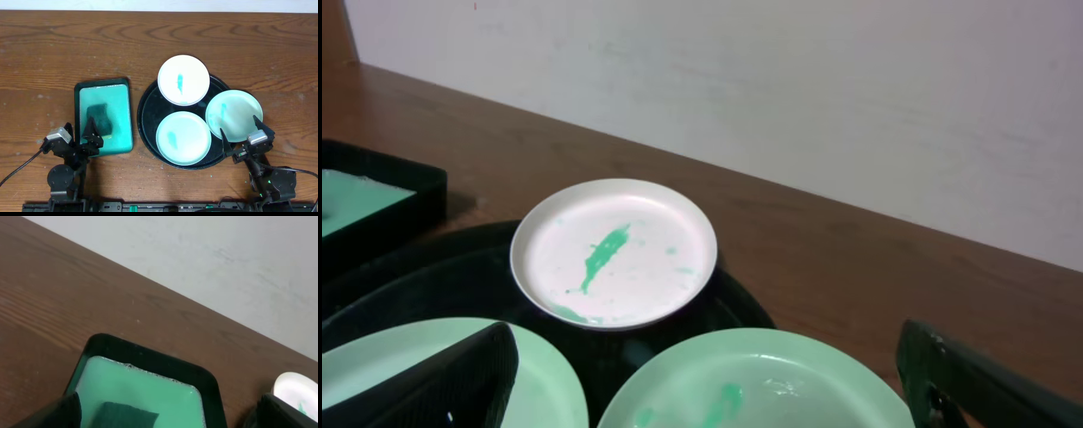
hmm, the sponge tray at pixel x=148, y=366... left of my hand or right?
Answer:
left
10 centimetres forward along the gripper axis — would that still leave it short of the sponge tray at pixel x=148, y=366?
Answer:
yes
